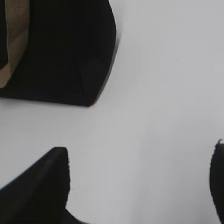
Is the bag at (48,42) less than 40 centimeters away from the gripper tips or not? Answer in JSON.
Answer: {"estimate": true}
